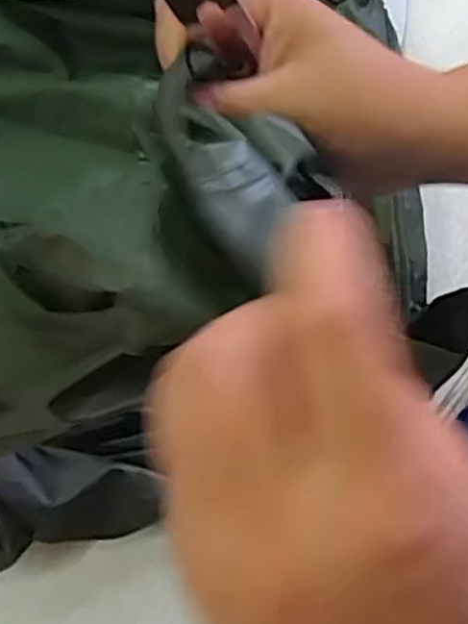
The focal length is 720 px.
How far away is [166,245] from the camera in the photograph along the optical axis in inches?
7.82

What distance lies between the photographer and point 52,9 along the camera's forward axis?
56.3 cm

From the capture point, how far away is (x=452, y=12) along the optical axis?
0.581 m

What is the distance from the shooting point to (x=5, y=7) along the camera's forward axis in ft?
1.845

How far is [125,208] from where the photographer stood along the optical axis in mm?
203

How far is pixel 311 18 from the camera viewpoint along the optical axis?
24.3cm

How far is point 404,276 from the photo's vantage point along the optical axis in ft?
1.543

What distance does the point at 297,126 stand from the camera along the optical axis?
0.234m
